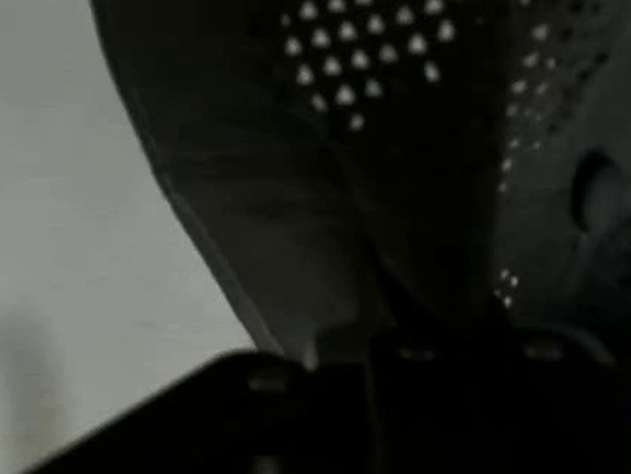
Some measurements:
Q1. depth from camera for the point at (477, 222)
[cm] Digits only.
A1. 14.3

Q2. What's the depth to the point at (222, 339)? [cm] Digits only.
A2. 78.5

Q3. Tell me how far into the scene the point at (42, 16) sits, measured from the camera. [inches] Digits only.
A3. 33.3

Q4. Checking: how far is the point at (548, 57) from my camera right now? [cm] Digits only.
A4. 14.2

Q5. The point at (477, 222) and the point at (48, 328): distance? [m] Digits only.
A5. 0.606

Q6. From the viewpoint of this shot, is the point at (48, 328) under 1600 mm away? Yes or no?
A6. yes

